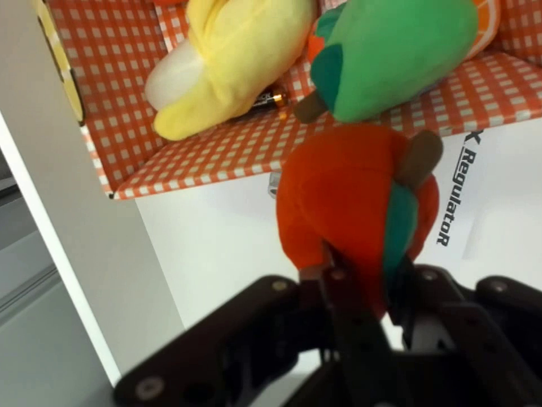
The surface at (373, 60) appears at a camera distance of 0.180 meters.
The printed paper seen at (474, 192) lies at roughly 0.297 meters from the camera.
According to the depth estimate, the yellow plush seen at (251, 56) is 0.246 meters from the camera.
